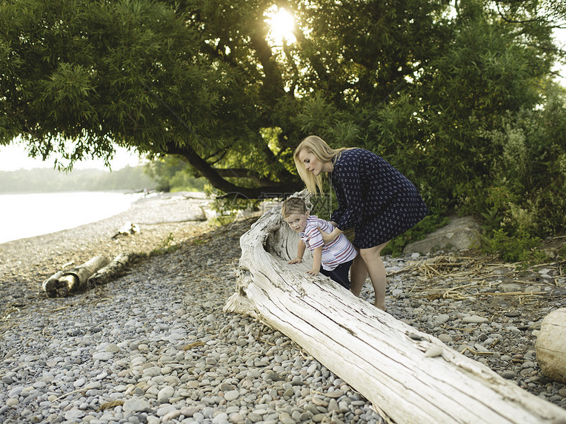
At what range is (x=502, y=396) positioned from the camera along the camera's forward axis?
78.0 inches

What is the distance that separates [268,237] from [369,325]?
2.11 metres

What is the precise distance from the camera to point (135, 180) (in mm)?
66687

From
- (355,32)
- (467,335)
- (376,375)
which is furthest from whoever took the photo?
(355,32)

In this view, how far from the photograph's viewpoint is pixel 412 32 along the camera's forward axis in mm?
7913

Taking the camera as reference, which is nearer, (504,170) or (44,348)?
(44,348)

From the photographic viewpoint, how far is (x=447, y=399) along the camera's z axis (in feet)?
6.93

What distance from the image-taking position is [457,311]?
4217mm

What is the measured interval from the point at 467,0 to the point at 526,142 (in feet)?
11.5

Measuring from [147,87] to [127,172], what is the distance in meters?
67.8

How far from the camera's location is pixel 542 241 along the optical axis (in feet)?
17.6

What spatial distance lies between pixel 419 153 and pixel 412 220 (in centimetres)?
363

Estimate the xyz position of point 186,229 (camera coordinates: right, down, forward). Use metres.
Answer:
(-3.33, 0.61, 13.74)

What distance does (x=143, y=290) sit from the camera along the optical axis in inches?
240

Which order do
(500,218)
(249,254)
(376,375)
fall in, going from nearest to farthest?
(376,375), (249,254), (500,218)

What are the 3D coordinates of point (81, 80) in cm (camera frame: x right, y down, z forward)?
(-285, -187, 561)

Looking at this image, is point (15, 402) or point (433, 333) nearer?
point (15, 402)

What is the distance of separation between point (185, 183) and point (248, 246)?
36.8 metres

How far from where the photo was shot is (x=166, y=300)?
5.45 meters

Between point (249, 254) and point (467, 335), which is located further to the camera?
point (249, 254)

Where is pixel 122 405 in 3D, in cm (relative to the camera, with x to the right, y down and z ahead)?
(-116, 140, 288)

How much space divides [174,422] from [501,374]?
234cm

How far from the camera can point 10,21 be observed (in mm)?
5619
